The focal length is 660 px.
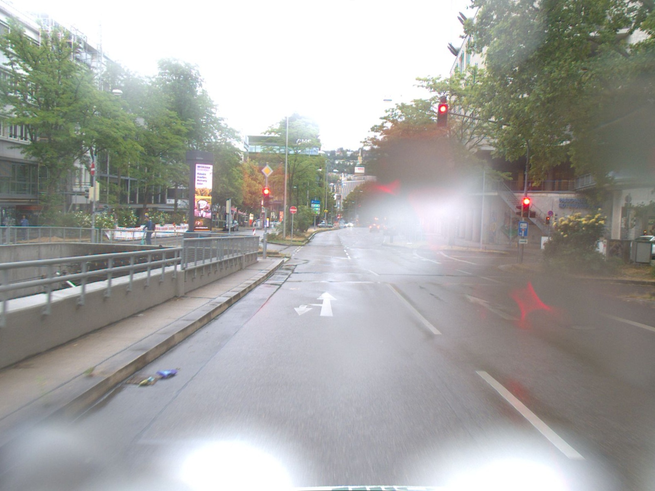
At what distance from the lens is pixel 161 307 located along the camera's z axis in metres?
11.7

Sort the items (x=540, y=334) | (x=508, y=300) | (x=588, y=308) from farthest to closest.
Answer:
(x=508, y=300) → (x=588, y=308) → (x=540, y=334)

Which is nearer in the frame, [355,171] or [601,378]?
[601,378]

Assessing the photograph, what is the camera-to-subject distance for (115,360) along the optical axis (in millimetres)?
7069

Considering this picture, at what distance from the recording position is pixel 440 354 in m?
8.56

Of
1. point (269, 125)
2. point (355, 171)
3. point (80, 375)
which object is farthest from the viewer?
point (269, 125)

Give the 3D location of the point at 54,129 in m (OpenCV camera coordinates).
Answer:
(-17.75, -7.16, 43.57)

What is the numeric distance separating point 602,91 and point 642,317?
22.9 metres

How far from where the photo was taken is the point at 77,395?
5.63m

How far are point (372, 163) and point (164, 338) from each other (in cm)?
5677

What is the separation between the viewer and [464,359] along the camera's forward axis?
327 inches

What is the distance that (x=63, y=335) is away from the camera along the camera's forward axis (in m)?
7.75

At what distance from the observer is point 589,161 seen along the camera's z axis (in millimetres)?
31256

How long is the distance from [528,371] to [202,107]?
76.8 metres

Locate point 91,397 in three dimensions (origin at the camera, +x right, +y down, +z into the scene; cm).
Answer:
(-204, 125, 580)

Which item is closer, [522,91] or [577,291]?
[577,291]

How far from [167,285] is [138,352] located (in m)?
5.18

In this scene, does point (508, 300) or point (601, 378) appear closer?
point (601, 378)

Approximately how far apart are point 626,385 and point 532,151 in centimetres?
2562

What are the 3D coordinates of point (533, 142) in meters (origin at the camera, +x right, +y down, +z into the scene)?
(8.38, -3.99, 26.59)

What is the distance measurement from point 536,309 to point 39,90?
40.5m

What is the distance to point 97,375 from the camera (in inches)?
251

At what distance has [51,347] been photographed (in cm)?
742
